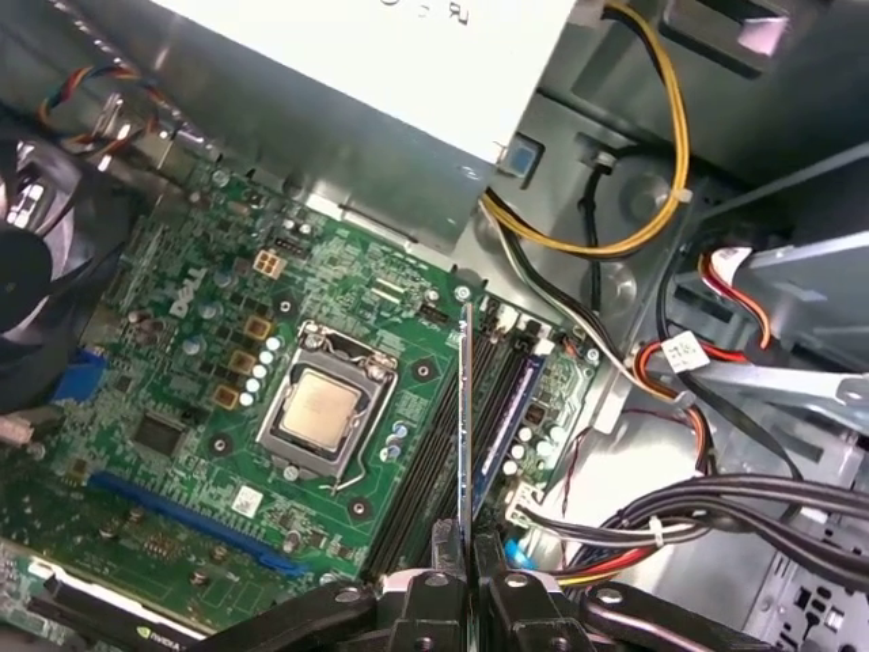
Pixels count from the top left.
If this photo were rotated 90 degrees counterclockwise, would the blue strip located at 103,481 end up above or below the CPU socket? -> Below
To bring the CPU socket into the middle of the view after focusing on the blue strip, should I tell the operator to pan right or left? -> Right
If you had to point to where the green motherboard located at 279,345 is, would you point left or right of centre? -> Left
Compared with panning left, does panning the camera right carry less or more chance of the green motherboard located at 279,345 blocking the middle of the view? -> Less
